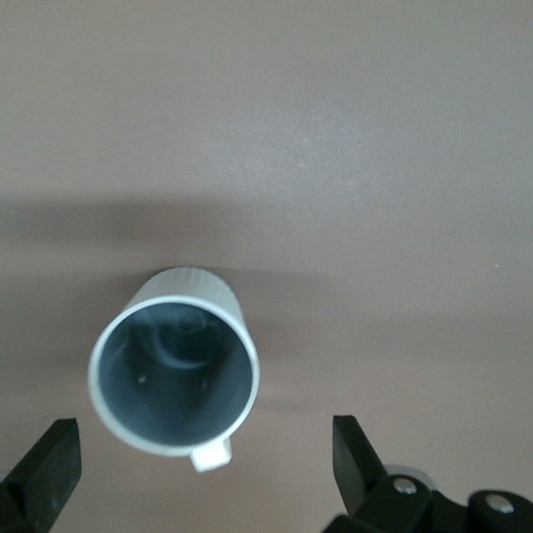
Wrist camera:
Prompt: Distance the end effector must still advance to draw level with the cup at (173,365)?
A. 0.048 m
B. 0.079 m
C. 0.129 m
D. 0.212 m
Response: C

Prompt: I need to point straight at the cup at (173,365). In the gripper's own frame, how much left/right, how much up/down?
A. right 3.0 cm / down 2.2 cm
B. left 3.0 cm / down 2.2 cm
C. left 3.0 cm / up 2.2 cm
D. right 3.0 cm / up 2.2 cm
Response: B

